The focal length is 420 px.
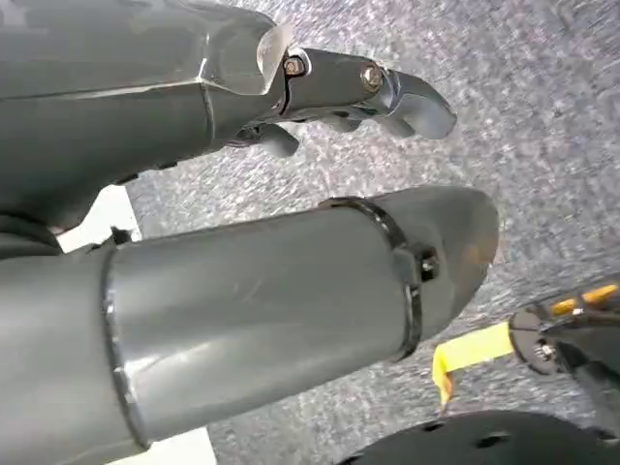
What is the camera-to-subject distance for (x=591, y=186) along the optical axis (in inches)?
18.49

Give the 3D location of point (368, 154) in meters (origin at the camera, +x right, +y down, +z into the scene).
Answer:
(0.096, -0.126, 0.669)

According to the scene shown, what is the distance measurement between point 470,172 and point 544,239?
0.439 feet

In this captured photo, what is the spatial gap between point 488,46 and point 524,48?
47 millimetres

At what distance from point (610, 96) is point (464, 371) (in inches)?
16.28

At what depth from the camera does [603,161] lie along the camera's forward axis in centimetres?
45.9

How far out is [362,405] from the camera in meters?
0.72

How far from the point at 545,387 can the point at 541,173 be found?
11.28 inches

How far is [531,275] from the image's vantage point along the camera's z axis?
523mm

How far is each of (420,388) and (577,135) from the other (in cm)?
43.3

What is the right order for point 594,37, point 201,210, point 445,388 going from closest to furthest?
point 594,37 → point 445,388 → point 201,210

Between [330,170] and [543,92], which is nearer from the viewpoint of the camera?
[543,92]

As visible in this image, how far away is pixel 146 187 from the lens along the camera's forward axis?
108.9 centimetres

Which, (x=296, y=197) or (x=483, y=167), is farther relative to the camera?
(x=296, y=197)

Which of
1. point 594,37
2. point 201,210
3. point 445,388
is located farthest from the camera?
point 201,210

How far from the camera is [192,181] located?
3.175 feet

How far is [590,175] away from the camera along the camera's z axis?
1.538 ft

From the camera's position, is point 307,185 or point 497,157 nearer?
point 497,157

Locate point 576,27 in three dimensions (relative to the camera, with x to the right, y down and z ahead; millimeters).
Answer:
(318, -245, 465)

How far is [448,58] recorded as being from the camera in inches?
22.55

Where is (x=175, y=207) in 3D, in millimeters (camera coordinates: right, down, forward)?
(-316, -59, 1019)

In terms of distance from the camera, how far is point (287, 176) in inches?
30.79

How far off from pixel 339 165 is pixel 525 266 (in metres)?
0.34
